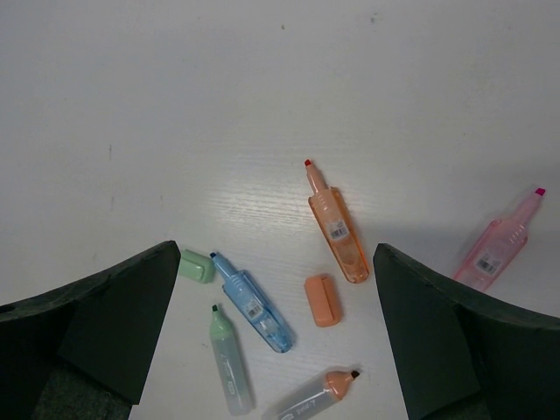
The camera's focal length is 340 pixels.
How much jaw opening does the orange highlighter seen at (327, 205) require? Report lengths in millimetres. That'd be about 27mm.
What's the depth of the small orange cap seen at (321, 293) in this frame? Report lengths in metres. About 0.290m.
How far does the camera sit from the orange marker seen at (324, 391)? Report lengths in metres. Approximately 0.304m.
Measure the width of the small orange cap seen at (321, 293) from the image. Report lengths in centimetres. It's about 2.4cm across.
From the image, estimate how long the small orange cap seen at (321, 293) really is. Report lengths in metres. About 0.043m.
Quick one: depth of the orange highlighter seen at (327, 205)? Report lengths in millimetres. 291mm.
